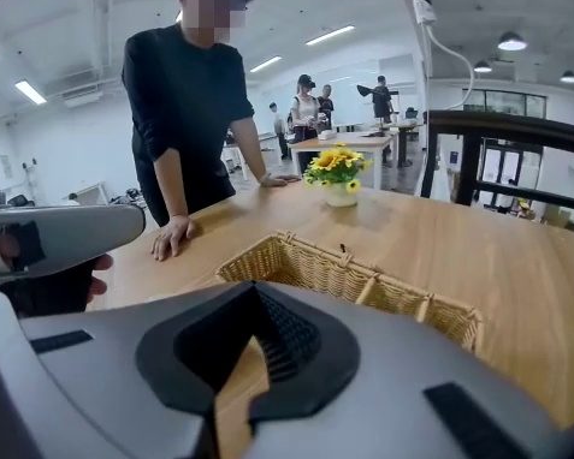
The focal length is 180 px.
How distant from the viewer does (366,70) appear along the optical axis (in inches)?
130.77

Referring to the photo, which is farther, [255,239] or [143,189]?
[143,189]

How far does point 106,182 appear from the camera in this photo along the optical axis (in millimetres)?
2807

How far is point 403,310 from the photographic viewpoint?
0.660ft

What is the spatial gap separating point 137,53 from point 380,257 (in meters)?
0.808

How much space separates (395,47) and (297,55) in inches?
103.09

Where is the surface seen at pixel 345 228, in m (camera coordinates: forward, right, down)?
(0.453, 0.147, 0.001)

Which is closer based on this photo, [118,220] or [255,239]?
[118,220]

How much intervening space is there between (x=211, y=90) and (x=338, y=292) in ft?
2.173

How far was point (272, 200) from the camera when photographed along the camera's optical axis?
654 millimetres

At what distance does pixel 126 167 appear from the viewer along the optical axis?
3.080m

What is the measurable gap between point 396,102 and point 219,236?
5119 millimetres

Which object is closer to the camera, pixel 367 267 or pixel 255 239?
pixel 367 267

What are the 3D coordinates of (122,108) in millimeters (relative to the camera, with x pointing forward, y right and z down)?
(2559, -3827, -2712)

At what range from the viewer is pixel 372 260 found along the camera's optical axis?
0.354 m

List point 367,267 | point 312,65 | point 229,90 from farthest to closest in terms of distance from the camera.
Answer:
point 312,65 → point 229,90 → point 367,267

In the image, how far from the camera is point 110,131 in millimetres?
2539

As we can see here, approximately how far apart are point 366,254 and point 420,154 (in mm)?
4564

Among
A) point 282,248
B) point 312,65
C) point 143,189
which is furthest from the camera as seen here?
point 312,65

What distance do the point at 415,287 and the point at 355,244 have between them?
21.3 cm

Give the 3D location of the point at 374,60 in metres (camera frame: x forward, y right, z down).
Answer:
(3.086, 2.331, -3.884)

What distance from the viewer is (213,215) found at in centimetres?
60.3

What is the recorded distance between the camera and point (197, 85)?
41.0cm
